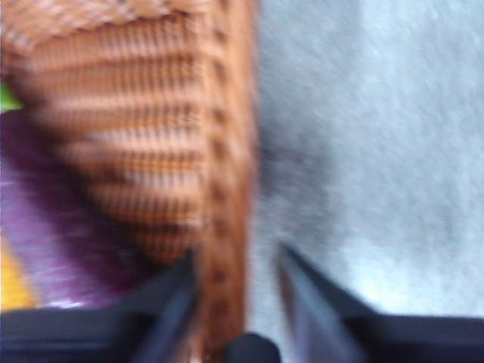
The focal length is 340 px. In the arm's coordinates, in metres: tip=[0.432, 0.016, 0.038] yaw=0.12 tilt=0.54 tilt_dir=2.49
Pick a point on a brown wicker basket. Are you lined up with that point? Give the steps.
Brown wicker basket: pixel (138, 86)
Going straight down, the gripper lands at: (266, 237)
Gap right in the image ≈ -0.059 m
Gap up in the image ≈ 0.070 m
Image right, in the arm's axes = (cos(yaw), sin(yaw)) = (cos(0.12), sin(0.12)) = (0.993, 0.120)
Image up, in the arm's axes = (-sin(yaw), cos(yaw)) = (-0.120, 0.993)
Move = gap right * image right + gap up * image up = -0.059 * (0.993, 0.120) + 0.070 * (-0.120, 0.993) = (-0.067, 0.062) m
New position = tip + move = (0.432, 0.016) + (-0.067, 0.062) = (0.365, 0.078) m
Distance to move = sqrt((-0.067)^2 + 0.062^2) = 0.091 m
Lined up (within 0.02 m)? 0.091 >= 0.02, so no
